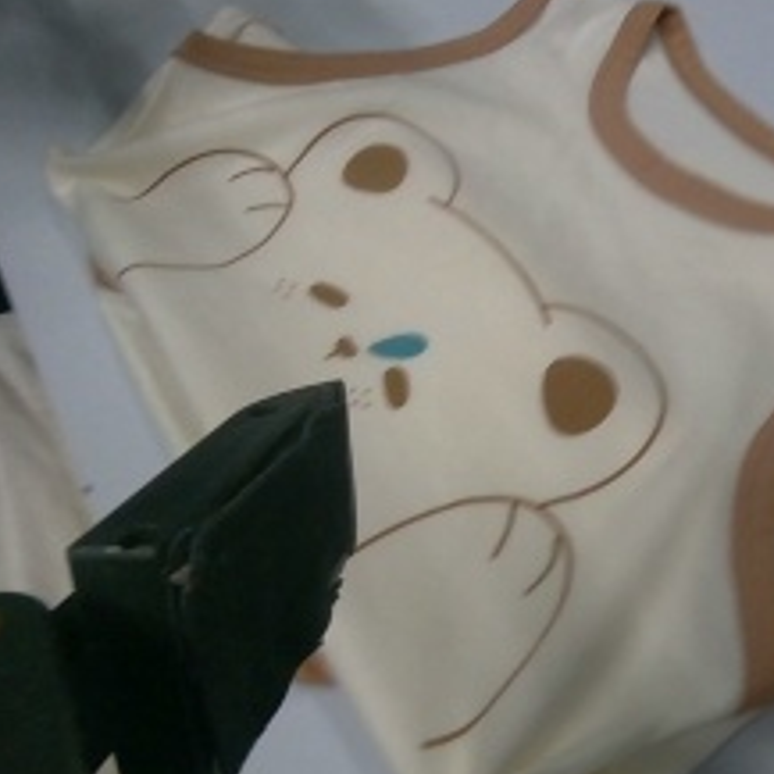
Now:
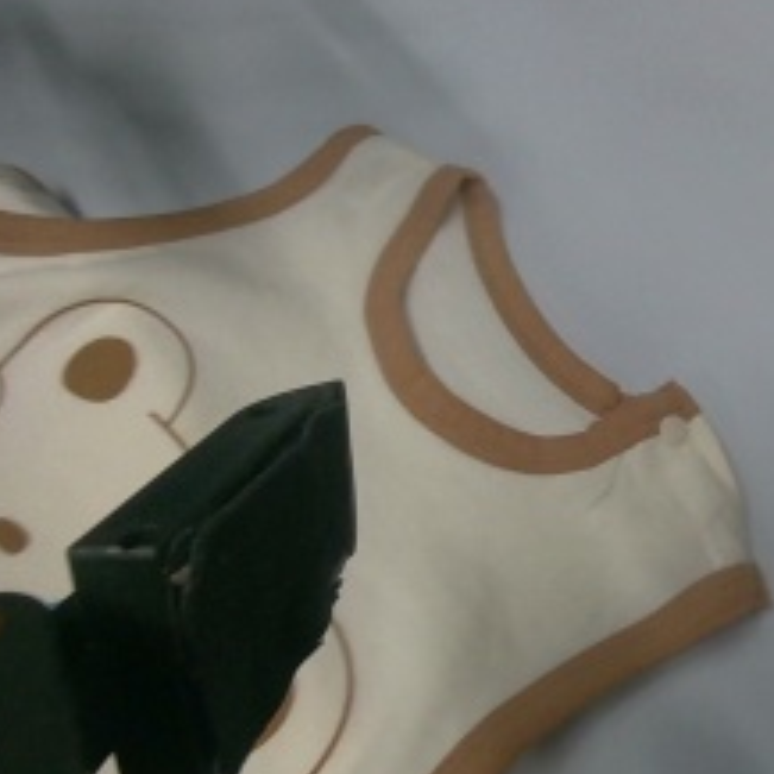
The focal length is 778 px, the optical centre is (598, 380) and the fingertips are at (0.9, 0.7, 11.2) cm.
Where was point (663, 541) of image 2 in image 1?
out of view
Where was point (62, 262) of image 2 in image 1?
[325, 89]
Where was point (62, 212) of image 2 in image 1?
[319, 48]
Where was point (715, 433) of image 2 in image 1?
out of view
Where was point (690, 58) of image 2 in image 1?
out of view
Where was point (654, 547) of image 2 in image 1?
out of view
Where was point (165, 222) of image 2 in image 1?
[406, 57]
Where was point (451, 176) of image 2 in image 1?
[647, 12]
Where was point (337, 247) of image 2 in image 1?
[554, 75]
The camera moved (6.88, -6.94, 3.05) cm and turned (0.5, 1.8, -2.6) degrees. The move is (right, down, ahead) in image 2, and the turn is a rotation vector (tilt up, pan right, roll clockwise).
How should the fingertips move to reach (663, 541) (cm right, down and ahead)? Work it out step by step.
Match in image 1: out of view, so can't triangulate
Depth by eye ~ 20.7 cm
Right of the camera = (x - centre x) * depth / focal length = (663 - 598) * 20.7 / 778 = 1.7 cm
Down from the camera = (y - centre y) * depth / focal length = (541 - 380) * 20.7 / 778 = 4.3 cm
Offset = (right, down, depth) - fingertips = (1.7, 4.3, 20.7) - (0.9, 0.7, 11.2) = (0.8, 3.6, 9.5) cm
If I closed now, would that point be between the fingertips? no
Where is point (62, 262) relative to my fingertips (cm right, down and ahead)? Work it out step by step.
Match in image 1: (325, 89)
Lens distortion: small
With the camera's turn undone = (325, 89) rotated by (-0.5, -1.8, 2.6) degrees = (312, 81)
Disparity in x = 312 - 62 = 250 px
Pixels from centre = 312 - 598 = -286 px
Depth = (focal length * move right - pixels from centre * move ahead) / disparity = (778 * 6.88 - (-286) * 3.05) / 250 = (5352.64 - (-872.3)) / 250 = 6224.94 / 250 = 24.9 cm
Right of the camera = (x - centre x) * depth / focal length = (62 - 598) * 24.9 / 778 = -17.2 cm
Down from the camera = (y - centre y) * depth / focal length = (262 - 380) * 24.9 / 778 = -3.8 cm
Offset = (right, down, depth) - fingertips = (-17.2, -3.8, 24.9) - (0.9, 0.7, 11.2) = (-18.1, -4.5, 13.7) cm
If I closed now, would that point be between the fingertips? no
